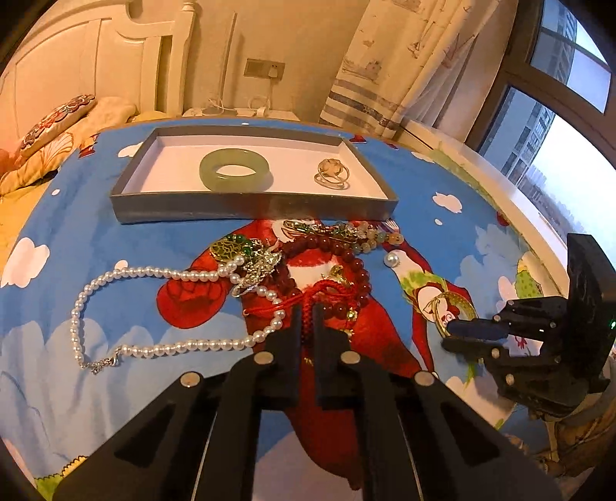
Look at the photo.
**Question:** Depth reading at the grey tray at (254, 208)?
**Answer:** Approximately 20.3 cm.

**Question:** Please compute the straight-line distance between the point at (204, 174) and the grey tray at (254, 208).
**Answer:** Approximately 7.2 cm.

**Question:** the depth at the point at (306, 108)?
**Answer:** Approximately 101.1 cm.

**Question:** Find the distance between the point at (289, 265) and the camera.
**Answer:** Approximately 18.7 cm.

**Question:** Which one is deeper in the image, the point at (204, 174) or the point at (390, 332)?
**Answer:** The point at (204, 174).

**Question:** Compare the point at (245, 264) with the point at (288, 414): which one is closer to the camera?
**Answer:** The point at (288, 414).

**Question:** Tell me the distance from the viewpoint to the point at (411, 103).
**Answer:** Approximately 54.6 cm.

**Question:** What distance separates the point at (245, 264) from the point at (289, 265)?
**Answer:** Approximately 3.6 cm.

